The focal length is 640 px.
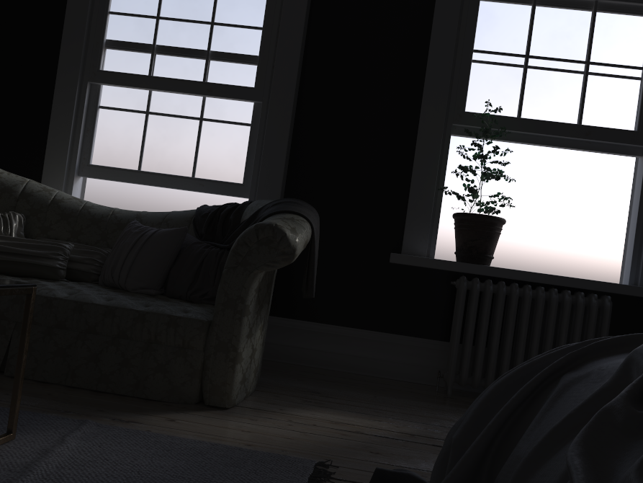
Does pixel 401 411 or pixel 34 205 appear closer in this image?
pixel 401 411

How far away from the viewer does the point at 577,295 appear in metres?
4.27

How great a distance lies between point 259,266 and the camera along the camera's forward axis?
10.3ft

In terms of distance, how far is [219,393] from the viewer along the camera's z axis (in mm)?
3125

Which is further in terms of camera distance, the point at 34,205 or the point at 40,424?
the point at 34,205

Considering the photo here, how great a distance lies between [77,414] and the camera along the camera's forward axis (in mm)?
2729

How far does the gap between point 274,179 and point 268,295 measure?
4.53 feet

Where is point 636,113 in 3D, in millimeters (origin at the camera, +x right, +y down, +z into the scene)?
(2238, -906, 4503)

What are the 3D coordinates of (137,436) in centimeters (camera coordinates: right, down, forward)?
(-72, 76, 250)

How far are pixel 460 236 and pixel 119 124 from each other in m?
2.73

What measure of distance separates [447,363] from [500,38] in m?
2.37

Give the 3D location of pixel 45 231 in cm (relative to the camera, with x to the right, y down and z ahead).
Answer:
(-183, -7, 427)

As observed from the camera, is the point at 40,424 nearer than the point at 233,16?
Yes

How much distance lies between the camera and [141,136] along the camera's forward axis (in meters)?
4.96

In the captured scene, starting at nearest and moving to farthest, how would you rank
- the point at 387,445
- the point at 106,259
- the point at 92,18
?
the point at 387,445 < the point at 106,259 < the point at 92,18

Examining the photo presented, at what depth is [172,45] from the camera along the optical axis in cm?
491

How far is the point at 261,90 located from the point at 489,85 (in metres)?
1.67

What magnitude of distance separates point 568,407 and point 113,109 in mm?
4257

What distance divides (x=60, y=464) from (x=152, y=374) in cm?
104

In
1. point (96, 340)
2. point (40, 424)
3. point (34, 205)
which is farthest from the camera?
point (34, 205)

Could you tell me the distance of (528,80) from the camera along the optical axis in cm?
460

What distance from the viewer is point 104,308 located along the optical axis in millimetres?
3238

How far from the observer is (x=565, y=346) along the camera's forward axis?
2214mm
